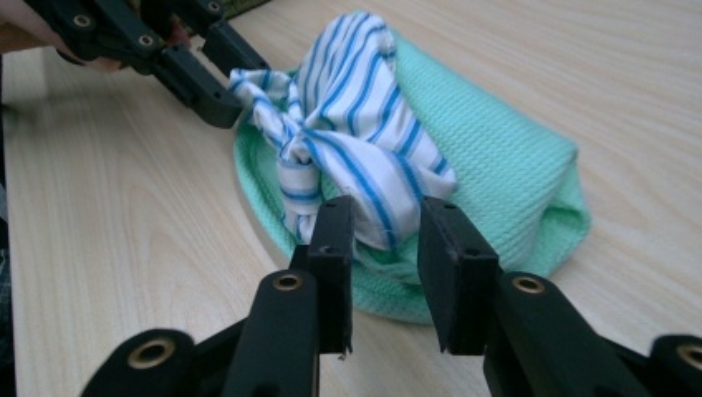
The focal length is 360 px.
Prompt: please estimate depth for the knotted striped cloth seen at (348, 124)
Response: 14.2 centimeters

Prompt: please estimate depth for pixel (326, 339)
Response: 7.4 centimeters

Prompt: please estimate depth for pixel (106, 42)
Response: 15.4 centimeters

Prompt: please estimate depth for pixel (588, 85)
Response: 19.6 centimeters

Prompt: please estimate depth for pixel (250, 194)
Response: 17.9 centimeters

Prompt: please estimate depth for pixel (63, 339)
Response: 15.4 centimeters

